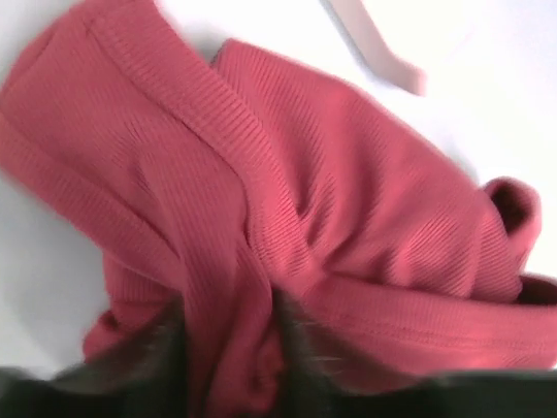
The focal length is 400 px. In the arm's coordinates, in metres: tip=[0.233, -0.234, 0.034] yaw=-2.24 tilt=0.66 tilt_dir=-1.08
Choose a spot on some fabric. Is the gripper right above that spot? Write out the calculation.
Fabric: at (232, 180)
Where the gripper would land: (232, 298)
Error right in the image ~ -0.005 m
Error up in the image ~ 0.046 m
Image right, in the arm's axes = (cos(yaw), sin(yaw)) = (cos(-2.24), sin(-2.24)) = (-0.620, -0.784)
Image up, in the arm's axes = (-sin(yaw), cos(yaw)) = (0.784, -0.620)
Move = error right * image right + error up * image up = -0.005 * (-0.620, -0.784) + 0.046 * (0.784, -0.620) = (0.039, -0.025) m
Goal = tip + move = (0.233, -0.234) + (0.039, -0.025) = (0.272, -0.259) m
Distance to move = sqrt(0.039**2 + (-0.025)**2) = 0.046 m
Lined up (within 0.02 m)? 0.046 >= 0.02, so no
